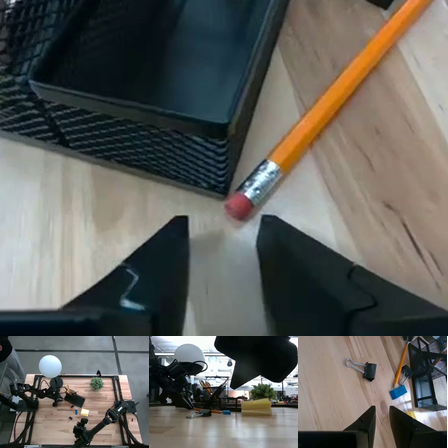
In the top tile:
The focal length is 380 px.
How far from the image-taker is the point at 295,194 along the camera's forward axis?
0.341ft

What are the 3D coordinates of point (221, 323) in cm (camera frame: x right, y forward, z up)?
(-0.1, 9.0, -3.6)

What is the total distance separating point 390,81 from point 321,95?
0.023 meters

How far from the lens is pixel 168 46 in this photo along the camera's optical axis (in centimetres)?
12.9

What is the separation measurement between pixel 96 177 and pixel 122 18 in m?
0.059

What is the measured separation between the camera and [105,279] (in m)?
0.066

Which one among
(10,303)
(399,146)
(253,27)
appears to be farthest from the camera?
(253,27)

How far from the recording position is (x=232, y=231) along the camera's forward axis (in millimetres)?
99

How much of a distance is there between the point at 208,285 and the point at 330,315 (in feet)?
0.112

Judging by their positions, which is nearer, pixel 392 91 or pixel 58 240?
pixel 58 240

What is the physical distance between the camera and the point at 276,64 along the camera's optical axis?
127mm

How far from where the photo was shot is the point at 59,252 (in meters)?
0.094

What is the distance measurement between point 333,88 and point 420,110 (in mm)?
27

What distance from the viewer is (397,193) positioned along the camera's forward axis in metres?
0.104

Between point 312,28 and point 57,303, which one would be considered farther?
point 312,28

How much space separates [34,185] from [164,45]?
6.2cm

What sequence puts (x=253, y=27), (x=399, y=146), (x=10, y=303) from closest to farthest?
(x=10, y=303)
(x=399, y=146)
(x=253, y=27)

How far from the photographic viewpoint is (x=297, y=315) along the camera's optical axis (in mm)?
81

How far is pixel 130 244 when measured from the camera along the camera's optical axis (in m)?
0.097

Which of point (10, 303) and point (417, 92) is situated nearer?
point (10, 303)

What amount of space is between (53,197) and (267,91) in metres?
0.071

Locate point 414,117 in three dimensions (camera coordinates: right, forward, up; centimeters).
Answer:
(5.6, 11.7, 1.5)

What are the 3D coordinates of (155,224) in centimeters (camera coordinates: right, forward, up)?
(-1.8, 10.0, -1.5)
